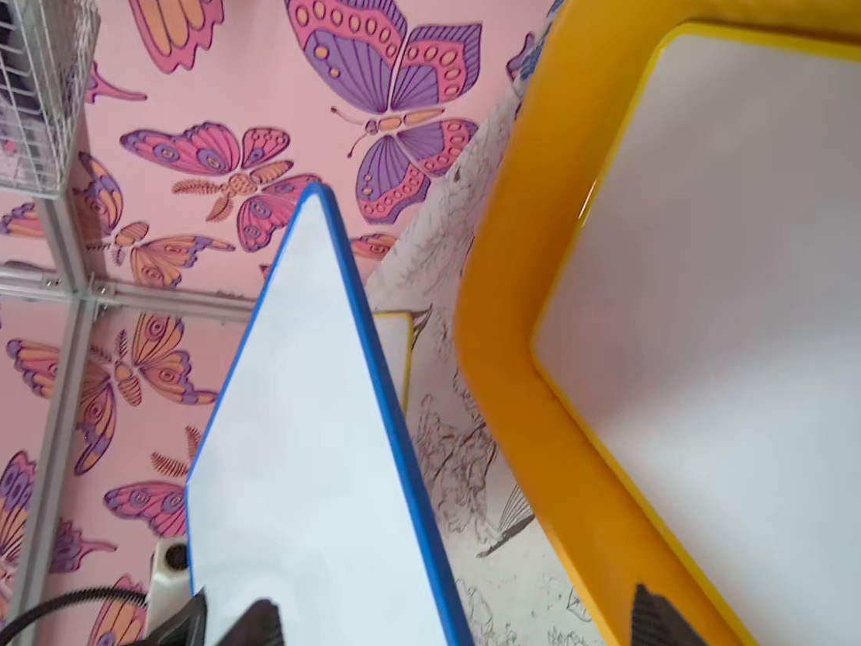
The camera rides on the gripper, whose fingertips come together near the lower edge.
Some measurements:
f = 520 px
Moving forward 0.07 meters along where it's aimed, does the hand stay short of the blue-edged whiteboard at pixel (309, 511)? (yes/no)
yes
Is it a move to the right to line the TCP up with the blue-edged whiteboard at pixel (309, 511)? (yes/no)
no
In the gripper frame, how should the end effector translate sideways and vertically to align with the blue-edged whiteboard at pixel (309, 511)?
left by 0.063 meters / down by 0.074 meters
